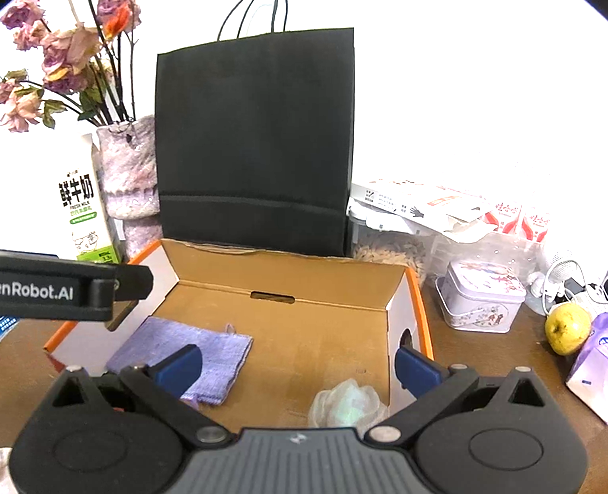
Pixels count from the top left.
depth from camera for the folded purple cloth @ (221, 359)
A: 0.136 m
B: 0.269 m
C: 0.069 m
B: 0.269 m
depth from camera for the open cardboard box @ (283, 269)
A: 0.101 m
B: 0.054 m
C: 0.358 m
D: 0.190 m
C: 0.358 m
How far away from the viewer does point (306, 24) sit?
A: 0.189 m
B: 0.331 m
B: 0.331 m
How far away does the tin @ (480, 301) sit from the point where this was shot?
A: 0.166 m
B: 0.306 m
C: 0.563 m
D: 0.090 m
B: 0.306 m
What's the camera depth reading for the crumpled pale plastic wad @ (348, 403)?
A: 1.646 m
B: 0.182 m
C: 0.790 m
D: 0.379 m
B: 0.182 m
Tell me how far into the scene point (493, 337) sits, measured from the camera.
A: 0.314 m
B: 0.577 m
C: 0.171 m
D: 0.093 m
A: 0.314 m
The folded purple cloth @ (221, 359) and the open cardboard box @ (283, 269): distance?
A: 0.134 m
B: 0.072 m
A: 0.134 m
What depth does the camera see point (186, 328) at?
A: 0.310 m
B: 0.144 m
A: 0.310 m
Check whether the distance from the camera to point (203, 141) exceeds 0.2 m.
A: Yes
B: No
A: Yes
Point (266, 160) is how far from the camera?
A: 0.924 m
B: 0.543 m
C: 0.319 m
C: 0.319 m
